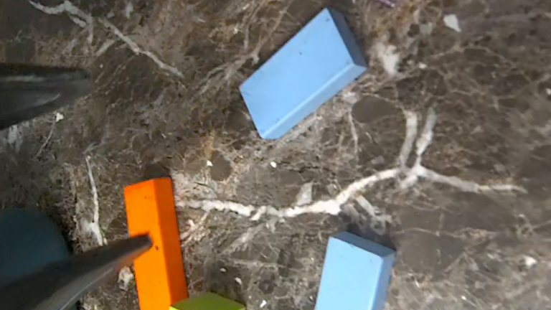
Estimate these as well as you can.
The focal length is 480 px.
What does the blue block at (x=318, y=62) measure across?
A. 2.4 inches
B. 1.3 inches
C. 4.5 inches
B
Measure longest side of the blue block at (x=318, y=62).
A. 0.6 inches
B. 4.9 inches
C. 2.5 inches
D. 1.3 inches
C
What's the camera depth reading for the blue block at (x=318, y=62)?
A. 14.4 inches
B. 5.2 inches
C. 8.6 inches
C
